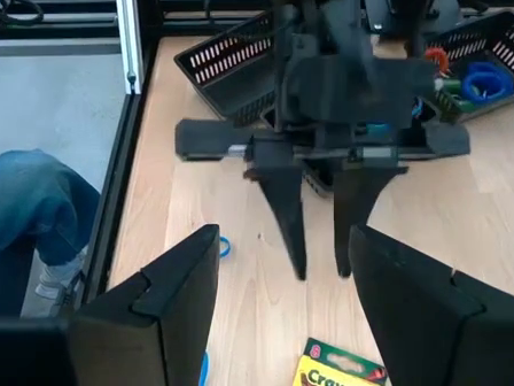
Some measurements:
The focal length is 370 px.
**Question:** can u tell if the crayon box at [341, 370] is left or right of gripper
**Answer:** Right

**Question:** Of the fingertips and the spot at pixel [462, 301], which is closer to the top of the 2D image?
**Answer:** The fingertips

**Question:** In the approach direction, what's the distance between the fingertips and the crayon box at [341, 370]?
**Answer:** 0.139 m

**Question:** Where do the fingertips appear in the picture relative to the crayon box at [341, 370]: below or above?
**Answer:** Above

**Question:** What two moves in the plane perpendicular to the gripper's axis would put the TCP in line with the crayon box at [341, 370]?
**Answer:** Right by 0.062 m and down by 0.205 m

